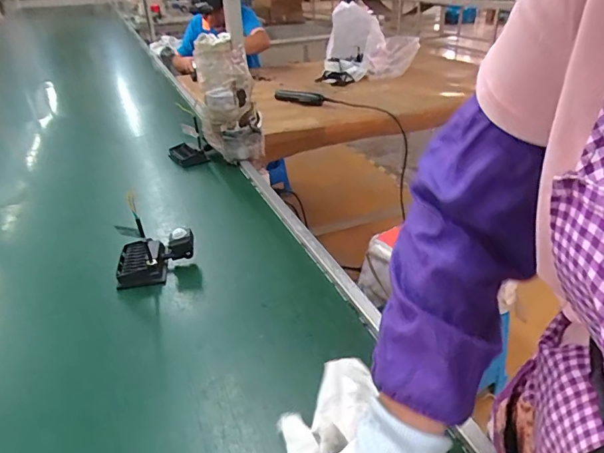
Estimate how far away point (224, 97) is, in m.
1.030
